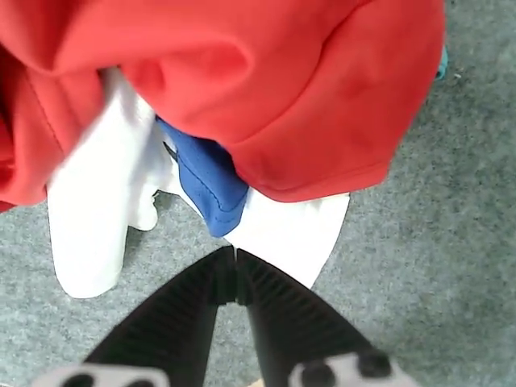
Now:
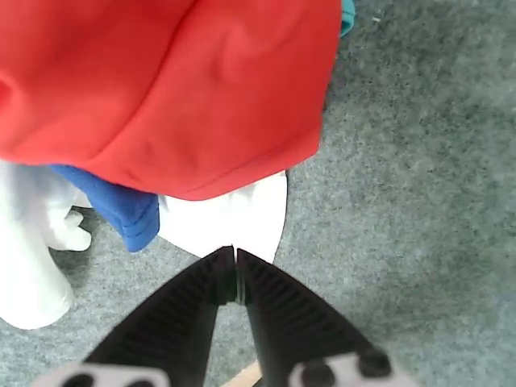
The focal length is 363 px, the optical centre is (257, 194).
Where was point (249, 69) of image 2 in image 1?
[361, 94]
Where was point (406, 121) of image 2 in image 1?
[464, 169]
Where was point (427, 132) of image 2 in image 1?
[480, 183]
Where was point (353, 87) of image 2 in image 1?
[424, 130]
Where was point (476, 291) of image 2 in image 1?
[494, 341]
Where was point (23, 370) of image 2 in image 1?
[42, 340]
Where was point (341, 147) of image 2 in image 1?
[401, 181]
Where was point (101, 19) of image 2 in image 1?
[303, 27]
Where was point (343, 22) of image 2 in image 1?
[437, 71]
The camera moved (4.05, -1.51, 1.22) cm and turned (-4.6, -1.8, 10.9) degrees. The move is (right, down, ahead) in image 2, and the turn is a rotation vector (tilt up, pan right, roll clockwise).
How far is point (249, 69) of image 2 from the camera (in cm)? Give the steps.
Same point in image 1: (361, 94)
Lens distortion: small
Without the rotation = (361, 94) rotated by (4.6, 1.8, -10.9) degrees = (352, 41)
Shift in x = 352 - 249 = 103 px
Pixels from centre = 352 - 257 = 95 px
Depth = (focal length × move right - pixels from centre × move ahead) / shift = (363 × 4.05 - 95 × 1.22) / 103 = (1470.15 - 115.9) / 103 = 1354.25 / 103 = 13.1 cm
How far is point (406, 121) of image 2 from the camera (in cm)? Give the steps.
Same point in image 1: (464, 169)
Lens distortion: small
Without the rotation = (464, 169) rotated by (4.6, 1.8, -10.9) degrees = (471, 98)
Shift in x = 471 - 406 = 65 px
Pixels from centre = 471 - 257 = 214 px
Depth = (focal length × move right - pixels from centre × move ahead) / shift = (363 × 4.05 - 214 × 1.22) / 65 = (1470.15 - 261.08) / 65 = 1209.07 / 65 = 18.6 cm
